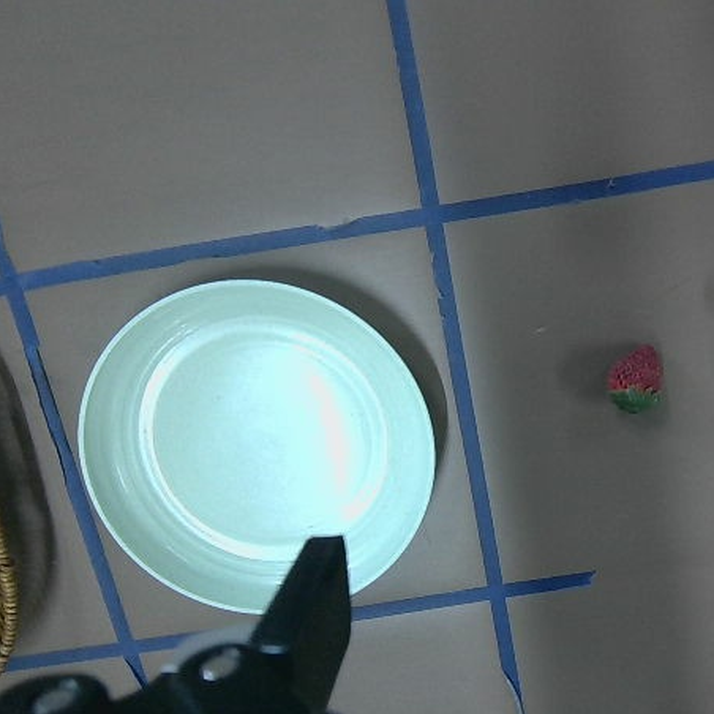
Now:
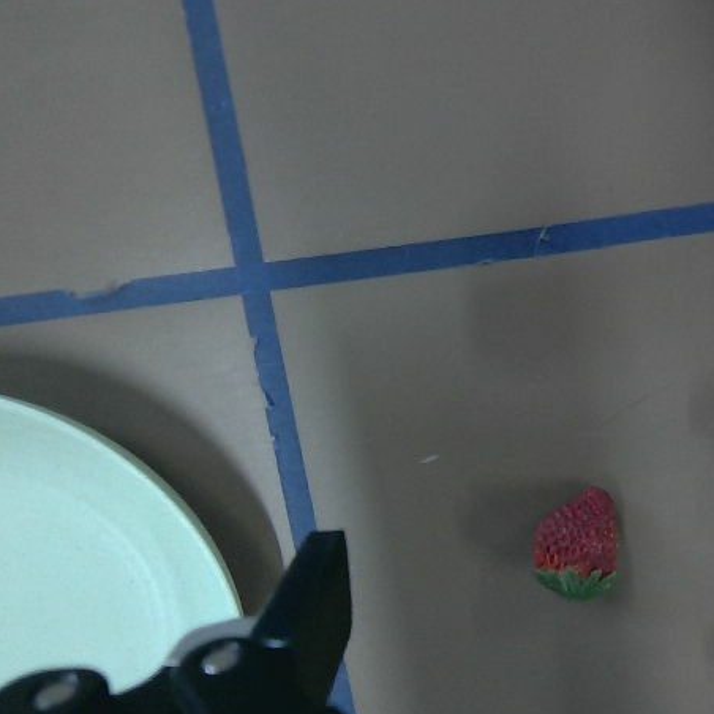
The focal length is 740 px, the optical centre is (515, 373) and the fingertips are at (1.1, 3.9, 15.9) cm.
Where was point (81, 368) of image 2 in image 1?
[325, 275]
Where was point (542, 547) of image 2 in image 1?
[614, 377]
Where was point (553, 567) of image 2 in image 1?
[622, 387]
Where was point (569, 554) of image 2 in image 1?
[632, 378]
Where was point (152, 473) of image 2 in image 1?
[377, 336]
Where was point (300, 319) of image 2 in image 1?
[461, 241]
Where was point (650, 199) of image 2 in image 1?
[676, 159]
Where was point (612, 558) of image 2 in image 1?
[658, 383]
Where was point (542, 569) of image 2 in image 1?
[615, 389]
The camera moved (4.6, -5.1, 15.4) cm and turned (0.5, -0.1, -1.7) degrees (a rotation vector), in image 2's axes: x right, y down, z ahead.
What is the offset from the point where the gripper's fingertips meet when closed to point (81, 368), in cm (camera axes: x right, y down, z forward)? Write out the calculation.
In image 1: (325, 275)
Lens distortion: small
With the camera's turn undone = (325, 275) rotated by (-0.5, 0.1, 1.7) degrees = (329, 276)
Disparity in x = 329 - 81 = 248 px
Pixels from centre = 329 - 515 = -186 px
Depth = (focal length * move right - pixels from centre * move ahead) / disparity = (740 * 4.6 - (-186) * 15.4) / 248 = (3404 - (-2864.4)) / 248 = 6268.4 / 248 = 25.3 cm
Right of the camera = (x - centre x) * depth / focal length = (81 - 515) * 25.3 / 740 = -14.8 cm
Down from the camera = (y - centre y) * depth / focal length = (368 - 373) * 25.3 / 740 = -0.2 cm
Offset = (right, down, depth) - fingertips = (-14.8, -0.2, 25.3) - (1.1, 3.9, 15.9) = (-15.9, -4.1, 9.4) cm
Is that point where the fingertips would close? no
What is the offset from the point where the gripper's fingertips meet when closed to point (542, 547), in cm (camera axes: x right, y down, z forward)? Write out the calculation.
In image 1: (614, 377)
Lens distortion: small
With the camera's turn undone = (614, 377) rotated by (-0.5, 0.1, 1.7) degrees = (615, 386)
Disparity in y = 386 - 547 = -161 px
Pixels from centre = 386 - 373 = 13 px
Depth = (focal length * move down - pixels from centre * move ahead) / disparity = (740 * (-5.1) - 13 * 15.4) / (-161) = (-3774 - 200.2) / (-161) = -3974.2 / (-161) = 24.7 cm
Right of the camera = (x - centre x) * depth / focal length = (542 - 515) * 24.7 / 740 = 0.9 cm
Down from the camera = (y - centre y) * depth / focal length = (547 - 373) * 24.7 / 740 = 5.8 cm
Offset = (right, down, depth) - fingertips = (0.9, 5.8, 24.7) - (1.1, 3.9, 15.9) = (-0.2, 1.9, 8.8) cm
Is that point where the fingertips would close? no
